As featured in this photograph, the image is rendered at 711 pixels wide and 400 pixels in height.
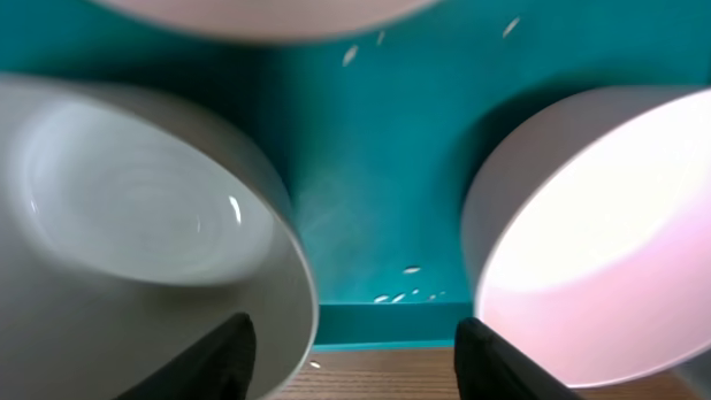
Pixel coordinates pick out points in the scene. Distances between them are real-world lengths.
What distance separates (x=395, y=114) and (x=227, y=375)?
97mm

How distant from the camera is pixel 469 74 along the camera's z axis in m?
0.130

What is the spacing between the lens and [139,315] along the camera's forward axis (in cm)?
14.7

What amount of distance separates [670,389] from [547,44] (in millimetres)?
257

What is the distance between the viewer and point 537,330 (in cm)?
15.9

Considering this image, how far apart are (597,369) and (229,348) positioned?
0.153 m

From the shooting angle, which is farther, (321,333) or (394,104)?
(321,333)

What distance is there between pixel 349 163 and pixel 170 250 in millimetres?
77

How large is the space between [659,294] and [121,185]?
0.721ft

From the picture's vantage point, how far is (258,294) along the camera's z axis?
5.76 inches

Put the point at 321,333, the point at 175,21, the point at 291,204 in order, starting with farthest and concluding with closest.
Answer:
the point at 321,333, the point at 291,204, the point at 175,21

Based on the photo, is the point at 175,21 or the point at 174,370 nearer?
the point at 174,370

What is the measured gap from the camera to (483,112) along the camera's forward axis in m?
0.137

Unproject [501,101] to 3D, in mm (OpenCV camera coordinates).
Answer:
(53, -36, 136)

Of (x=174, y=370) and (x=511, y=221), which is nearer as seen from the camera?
(x=174, y=370)

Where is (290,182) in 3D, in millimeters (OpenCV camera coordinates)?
(-25, -7, 142)

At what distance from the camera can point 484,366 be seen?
7.5 cm

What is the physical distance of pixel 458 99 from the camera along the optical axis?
0.134m

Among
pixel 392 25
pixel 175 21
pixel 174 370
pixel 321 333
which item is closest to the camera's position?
pixel 174 370

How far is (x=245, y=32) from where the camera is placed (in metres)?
0.101

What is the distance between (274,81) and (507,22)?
80mm

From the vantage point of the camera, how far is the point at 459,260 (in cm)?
17.0

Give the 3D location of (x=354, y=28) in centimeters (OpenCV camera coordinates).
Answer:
(0.0, -4.8, 10.5)
